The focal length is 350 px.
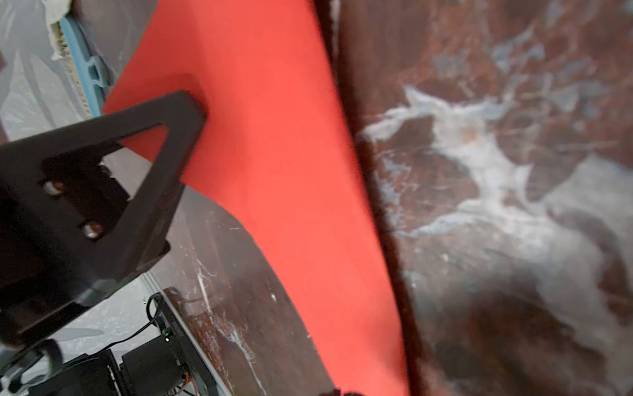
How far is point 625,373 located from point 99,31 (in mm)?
376

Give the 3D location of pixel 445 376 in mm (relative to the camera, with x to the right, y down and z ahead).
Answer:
(35, 45, 92)

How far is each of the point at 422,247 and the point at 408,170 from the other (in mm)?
18

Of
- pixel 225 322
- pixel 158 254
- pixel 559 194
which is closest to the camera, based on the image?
pixel 559 194

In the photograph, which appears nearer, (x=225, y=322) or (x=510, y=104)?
(x=510, y=104)

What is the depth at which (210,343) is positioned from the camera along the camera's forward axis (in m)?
0.346

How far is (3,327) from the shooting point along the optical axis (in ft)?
0.420

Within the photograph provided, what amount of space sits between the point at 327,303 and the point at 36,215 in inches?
4.65

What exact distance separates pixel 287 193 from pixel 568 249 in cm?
8.8

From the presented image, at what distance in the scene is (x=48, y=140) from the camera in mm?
150

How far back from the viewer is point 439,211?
0.079m

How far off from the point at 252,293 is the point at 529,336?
0.153 metres

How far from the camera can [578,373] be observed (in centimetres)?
6.3

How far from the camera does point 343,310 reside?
0.121 meters

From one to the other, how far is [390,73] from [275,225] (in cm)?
7.9

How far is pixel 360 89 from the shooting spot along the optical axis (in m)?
0.088

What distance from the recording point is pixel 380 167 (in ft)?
0.295

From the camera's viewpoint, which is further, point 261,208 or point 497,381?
point 261,208

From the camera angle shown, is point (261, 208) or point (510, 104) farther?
point (261, 208)

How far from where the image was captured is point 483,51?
0.200 ft

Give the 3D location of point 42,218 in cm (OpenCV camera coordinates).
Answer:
(-10.7, 0.8, 14.6)

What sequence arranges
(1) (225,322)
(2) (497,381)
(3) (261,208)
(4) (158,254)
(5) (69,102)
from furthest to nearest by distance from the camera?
(5) (69,102), (1) (225,322), (4) (158,254), (3) (261,208), (2) (497,381)

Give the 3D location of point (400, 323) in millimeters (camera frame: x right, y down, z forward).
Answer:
(24, 33, 98)
